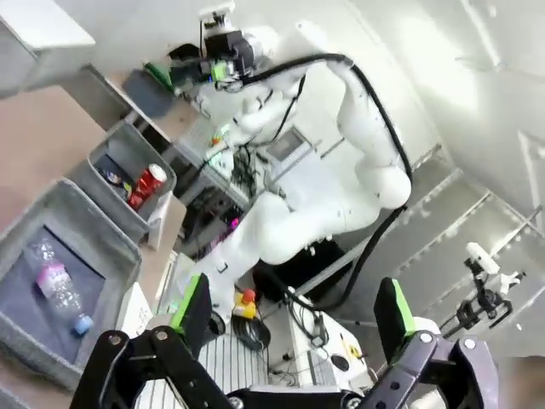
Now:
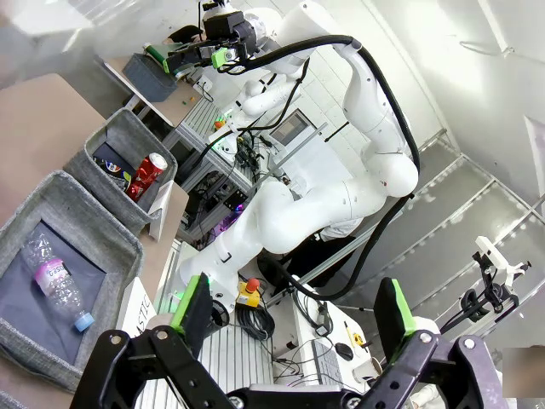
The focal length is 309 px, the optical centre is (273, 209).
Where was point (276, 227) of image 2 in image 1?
[273, 238]
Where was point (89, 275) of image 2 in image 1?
[90, 280]
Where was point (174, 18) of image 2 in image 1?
[173, 34]
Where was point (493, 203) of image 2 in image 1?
[488, 216]
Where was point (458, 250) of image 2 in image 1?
[453, 263]
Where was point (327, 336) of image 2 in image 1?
[323, 347]
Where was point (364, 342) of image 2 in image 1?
[360, 353]
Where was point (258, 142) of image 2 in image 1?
[254, 159]
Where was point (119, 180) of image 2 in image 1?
[120, 189]
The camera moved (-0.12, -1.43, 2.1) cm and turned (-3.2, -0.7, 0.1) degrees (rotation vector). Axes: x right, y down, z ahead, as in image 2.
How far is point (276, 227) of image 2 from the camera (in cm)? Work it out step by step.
In image 1: (273, 238)
Lens distortion: small
Corrected for the turn = (273, 238) rotated by (3.2, 0.7, -0.1) degrees = (277, 221)
Shift in y = 221 - 227 = -6 px, too small to triangulate
Depth ≈ 77.0 cm
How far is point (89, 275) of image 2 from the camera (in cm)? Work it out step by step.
In image 1: (90, 280)
Lens distortion: too large to triangulate
Depth ≈ 47.2 cm
